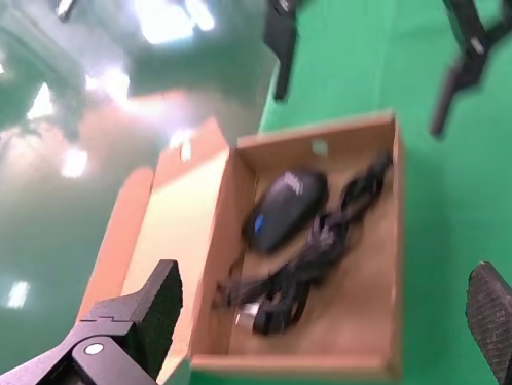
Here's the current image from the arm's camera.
The mouse is at a depth of 44 cm.
The estimate for the length of the mouse is 10 cm.
Side to side, the width of the mouse is about 5 cm.
